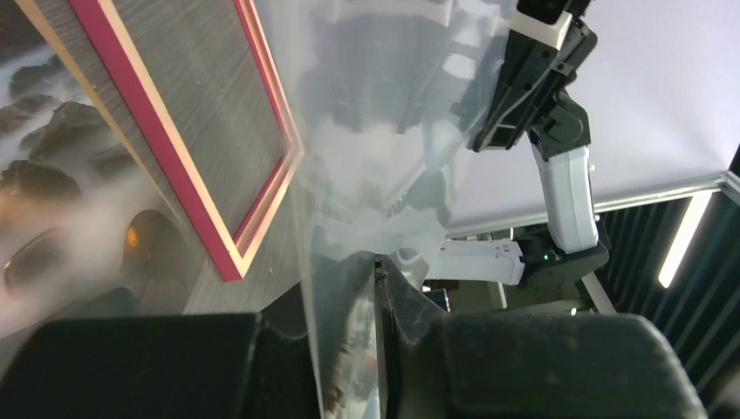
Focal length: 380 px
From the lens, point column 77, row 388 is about 1.2 inches away.
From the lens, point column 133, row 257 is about 10.2 inches away.
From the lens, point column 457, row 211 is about 38.5 inches away.
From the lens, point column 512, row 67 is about 13.4 inches away.
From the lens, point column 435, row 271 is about 23.6 inches away.
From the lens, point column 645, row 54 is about 28.6 inches away.
